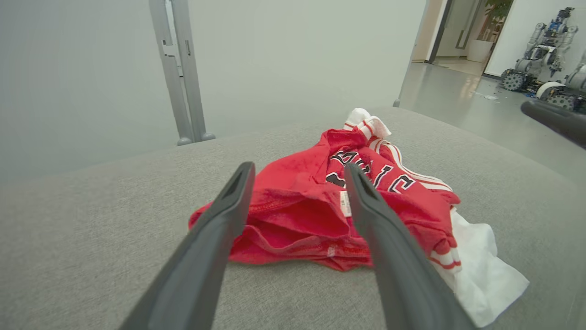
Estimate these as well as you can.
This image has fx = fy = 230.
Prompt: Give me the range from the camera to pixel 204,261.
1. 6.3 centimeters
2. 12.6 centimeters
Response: 1

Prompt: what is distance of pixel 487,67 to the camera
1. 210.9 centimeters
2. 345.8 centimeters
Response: 2

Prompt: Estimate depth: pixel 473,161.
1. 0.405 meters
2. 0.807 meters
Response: 1

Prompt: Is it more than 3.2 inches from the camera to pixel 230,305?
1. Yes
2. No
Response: 1

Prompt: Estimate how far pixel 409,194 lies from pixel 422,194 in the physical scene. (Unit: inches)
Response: 0.4 inches

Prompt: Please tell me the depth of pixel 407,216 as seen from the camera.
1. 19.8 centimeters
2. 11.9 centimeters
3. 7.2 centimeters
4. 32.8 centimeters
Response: 1

